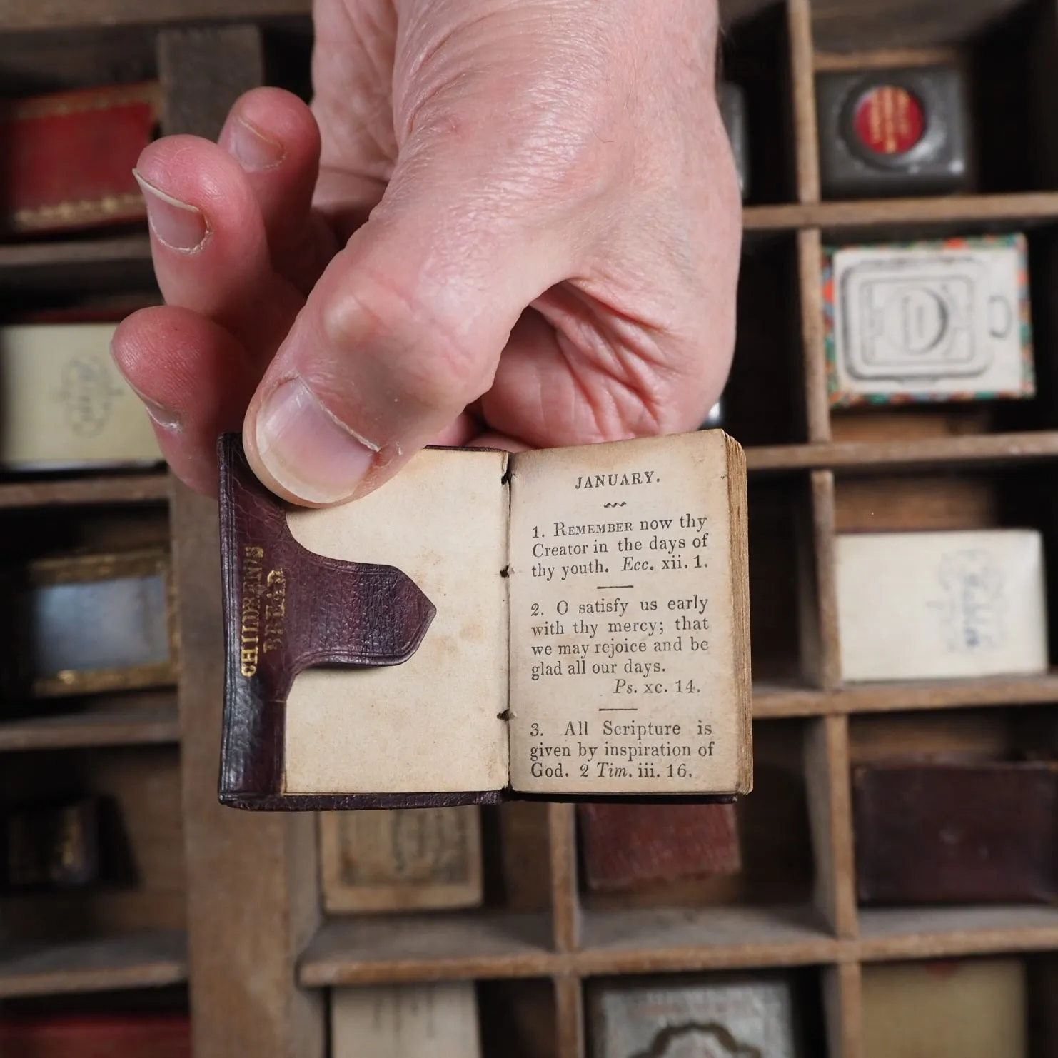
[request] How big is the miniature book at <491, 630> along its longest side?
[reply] About 78 millimetres
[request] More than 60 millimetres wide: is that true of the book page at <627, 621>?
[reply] No
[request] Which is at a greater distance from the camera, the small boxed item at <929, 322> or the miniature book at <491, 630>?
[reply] The small boxed item
